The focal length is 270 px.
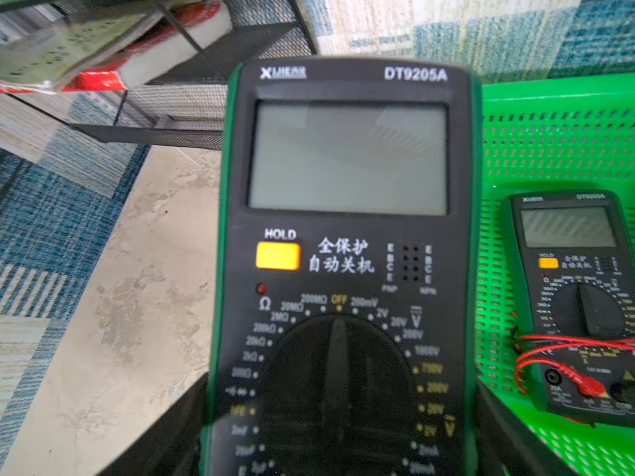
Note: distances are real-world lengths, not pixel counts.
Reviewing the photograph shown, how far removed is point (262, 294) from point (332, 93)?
6.1 cm

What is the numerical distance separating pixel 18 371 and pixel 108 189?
301 mm

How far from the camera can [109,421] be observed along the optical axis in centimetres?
36.4

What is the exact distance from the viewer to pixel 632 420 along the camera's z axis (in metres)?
0.163

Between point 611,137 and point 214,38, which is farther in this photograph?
point 214,38

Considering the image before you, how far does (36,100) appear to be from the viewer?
0.423m

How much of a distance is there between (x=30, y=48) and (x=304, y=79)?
365 millimetres

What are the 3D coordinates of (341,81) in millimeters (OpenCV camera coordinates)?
(8, -46, 83)

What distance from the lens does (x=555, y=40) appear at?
0.736ft

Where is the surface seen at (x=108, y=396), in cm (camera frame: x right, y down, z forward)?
(-27.5, 19.7, 37.6)

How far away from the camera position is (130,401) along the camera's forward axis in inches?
14.24

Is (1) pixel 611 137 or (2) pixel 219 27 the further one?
(2) pixel 219 27

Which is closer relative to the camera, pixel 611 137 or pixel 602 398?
pixel 602 398

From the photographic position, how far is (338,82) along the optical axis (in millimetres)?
83

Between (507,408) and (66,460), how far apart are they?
0.529 m

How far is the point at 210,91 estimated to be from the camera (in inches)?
17.16

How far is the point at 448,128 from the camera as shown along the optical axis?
80 millimetres

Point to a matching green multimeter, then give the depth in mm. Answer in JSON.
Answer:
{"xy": [578, 308], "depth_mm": 192}
